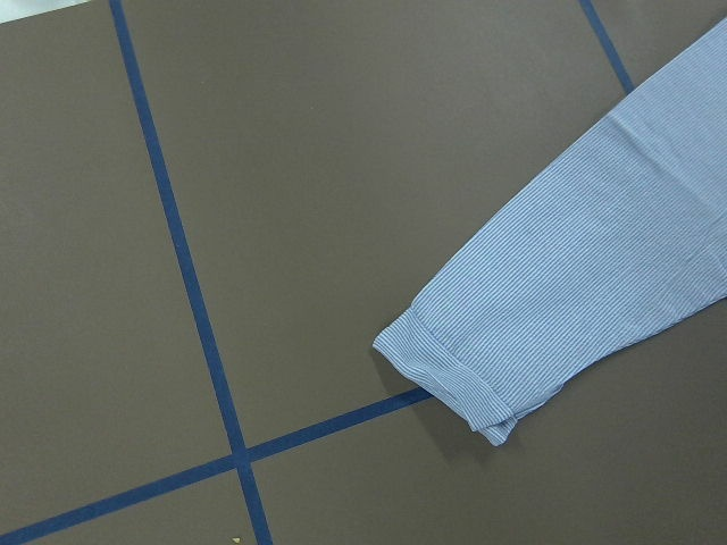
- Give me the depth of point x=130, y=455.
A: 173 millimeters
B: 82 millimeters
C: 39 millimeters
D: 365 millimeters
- D: 365 millimeters
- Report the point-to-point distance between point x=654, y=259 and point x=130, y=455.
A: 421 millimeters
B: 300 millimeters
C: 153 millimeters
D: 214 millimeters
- A: 421 millimeters
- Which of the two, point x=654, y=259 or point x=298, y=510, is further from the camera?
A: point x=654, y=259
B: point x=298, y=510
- A: point x=654, y=259
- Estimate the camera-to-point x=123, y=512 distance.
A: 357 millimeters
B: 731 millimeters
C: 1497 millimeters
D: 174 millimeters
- A: 357 millimeters
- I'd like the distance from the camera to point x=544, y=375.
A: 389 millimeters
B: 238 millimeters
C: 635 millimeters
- A: 389 millimeters
